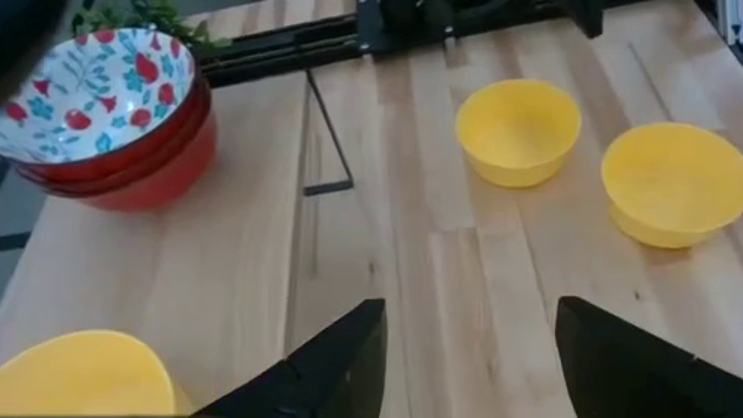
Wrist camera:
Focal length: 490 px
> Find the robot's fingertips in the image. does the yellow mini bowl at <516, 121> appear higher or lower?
Higher.
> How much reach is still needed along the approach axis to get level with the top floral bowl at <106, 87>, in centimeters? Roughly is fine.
24
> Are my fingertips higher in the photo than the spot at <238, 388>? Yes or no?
Yes.
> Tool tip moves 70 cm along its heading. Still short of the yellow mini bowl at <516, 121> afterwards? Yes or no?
No.
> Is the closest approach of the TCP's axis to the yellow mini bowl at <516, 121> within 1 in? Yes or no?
No.
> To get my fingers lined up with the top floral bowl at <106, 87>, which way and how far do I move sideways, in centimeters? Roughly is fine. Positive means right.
-23
